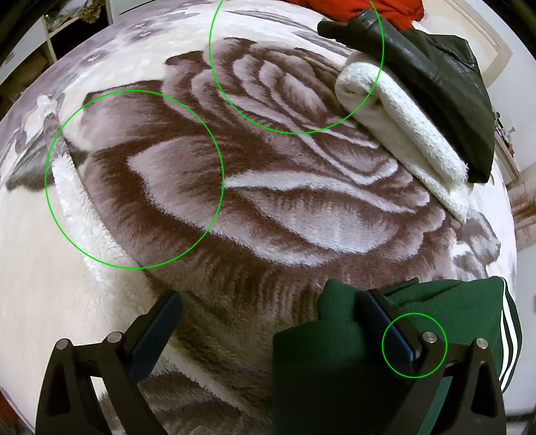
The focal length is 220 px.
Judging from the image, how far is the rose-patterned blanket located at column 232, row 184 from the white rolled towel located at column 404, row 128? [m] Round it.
0.20

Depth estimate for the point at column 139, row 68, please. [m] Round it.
0.20

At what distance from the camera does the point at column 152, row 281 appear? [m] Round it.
0.13

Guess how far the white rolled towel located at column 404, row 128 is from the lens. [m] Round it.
0.20

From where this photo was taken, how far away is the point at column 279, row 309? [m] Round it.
0.14

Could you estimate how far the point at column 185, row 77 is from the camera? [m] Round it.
0.20

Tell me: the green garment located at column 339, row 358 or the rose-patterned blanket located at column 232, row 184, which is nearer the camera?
green garment

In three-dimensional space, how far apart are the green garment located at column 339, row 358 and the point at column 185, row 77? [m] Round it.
0.31

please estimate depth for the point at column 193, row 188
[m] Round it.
0.16

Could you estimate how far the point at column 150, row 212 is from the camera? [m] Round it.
0.14

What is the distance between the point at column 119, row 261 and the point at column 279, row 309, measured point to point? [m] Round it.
0.11

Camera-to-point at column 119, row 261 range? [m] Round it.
0.11

